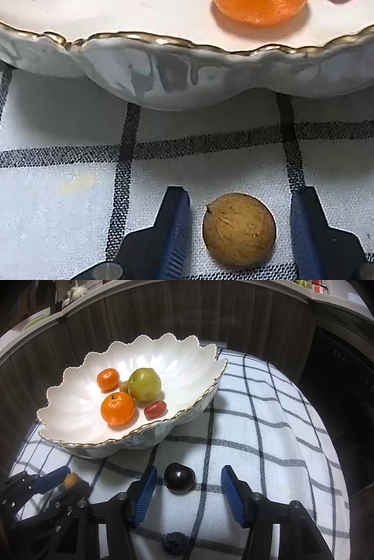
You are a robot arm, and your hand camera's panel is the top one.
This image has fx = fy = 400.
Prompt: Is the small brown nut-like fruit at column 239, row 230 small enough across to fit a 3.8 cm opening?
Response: yes

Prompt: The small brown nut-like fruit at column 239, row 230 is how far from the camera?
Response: about 10.9 cm

